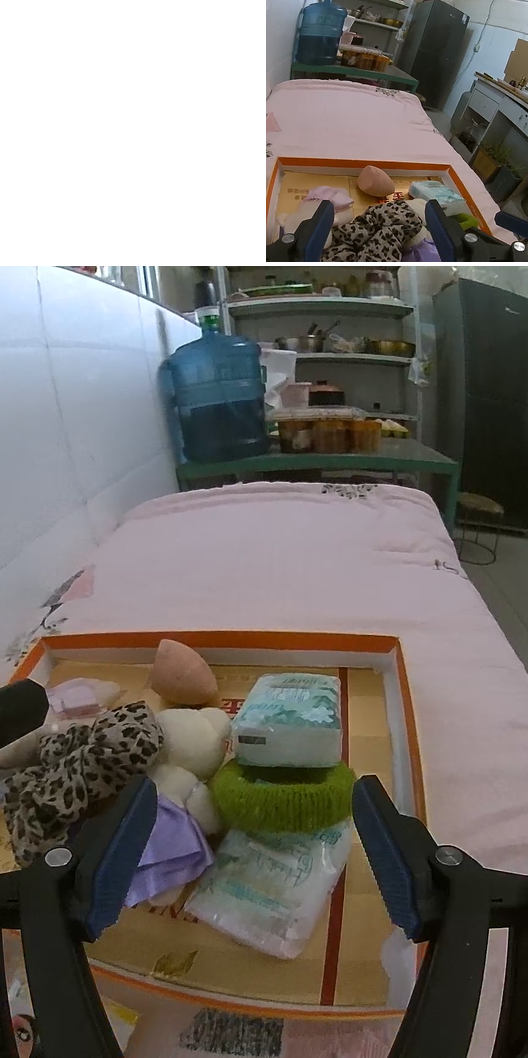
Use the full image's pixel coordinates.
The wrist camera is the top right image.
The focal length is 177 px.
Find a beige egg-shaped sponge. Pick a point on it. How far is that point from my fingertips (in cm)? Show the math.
Where the fingertips would meet: pixel (380, 202), depth: about 13.1 cm
Beige egg-shaped sponge: pixel (375, 184), depth: about 23.7 cm
Ahead = object depth - fingertip depth = 23.7 - 13.1 = 10.6 cm
Right of the fingertips: about -0.8 cm
Down from the fingertips: about 0.4 cm
Total distance = sqrt(ahead^2 + right^2 + down^2) = sqrt(10.6^2 + (-0.8)^2 + 0.4^2) = 10.6 cm
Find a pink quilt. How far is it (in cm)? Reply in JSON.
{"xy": [339, 122], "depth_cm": 39.9}
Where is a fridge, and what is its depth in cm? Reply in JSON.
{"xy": [436, 50], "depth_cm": 180.3}
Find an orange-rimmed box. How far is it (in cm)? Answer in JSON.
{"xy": [272, 186], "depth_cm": 19.3}
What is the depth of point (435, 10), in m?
1.42
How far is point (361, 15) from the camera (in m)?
1.55
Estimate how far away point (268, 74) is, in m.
0.44
